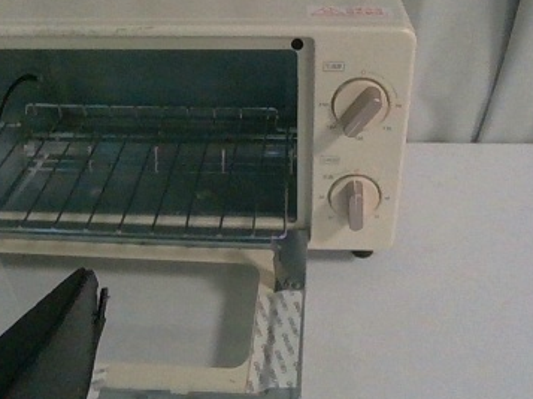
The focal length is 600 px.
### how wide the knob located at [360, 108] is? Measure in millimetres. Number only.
35

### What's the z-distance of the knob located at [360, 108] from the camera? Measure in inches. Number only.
15

